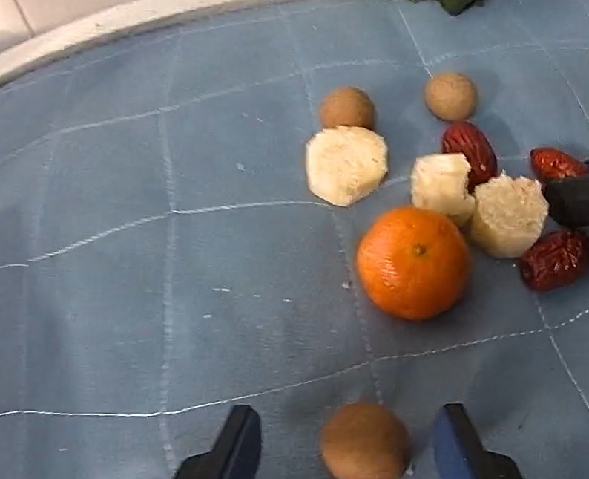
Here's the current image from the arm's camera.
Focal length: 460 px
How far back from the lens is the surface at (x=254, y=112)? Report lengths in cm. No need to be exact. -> 20
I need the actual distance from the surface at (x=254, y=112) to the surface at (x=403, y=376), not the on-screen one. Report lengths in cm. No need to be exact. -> 13
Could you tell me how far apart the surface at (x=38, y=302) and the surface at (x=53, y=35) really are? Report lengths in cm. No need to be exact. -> 23
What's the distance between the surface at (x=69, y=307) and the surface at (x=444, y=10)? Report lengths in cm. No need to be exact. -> 25
